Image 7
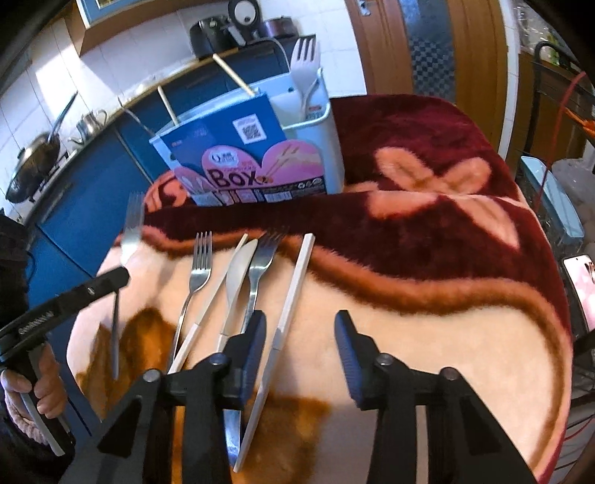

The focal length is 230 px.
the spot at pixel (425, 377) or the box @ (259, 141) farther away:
box @ (259, 141)
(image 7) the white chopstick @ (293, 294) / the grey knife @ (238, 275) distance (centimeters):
4
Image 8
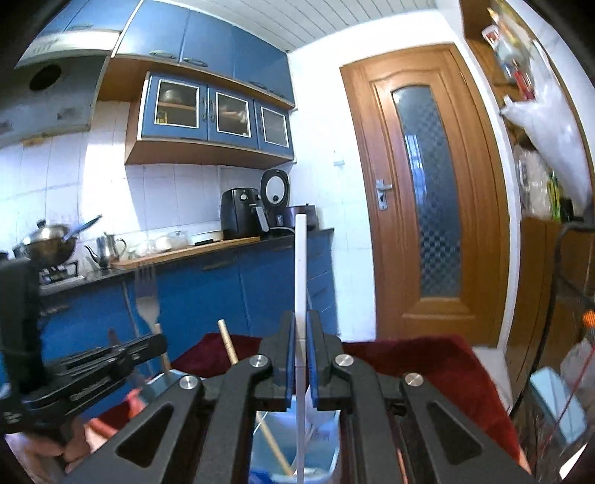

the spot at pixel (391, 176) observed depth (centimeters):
118
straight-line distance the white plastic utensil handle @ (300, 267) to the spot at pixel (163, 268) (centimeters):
68
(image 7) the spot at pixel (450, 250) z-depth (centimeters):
14
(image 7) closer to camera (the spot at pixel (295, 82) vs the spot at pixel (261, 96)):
spot at pixel (261, 96)
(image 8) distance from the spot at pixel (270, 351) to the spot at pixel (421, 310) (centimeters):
139
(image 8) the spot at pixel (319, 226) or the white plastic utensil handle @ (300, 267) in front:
white plastic utensil handle @ (300, 267)
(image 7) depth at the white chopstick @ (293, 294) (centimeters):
15
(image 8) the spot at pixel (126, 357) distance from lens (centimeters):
12
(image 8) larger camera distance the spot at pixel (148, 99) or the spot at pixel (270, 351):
spot at pixel (148, 99)
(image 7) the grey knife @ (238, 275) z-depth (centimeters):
16
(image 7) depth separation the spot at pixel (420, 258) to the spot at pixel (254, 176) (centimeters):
5
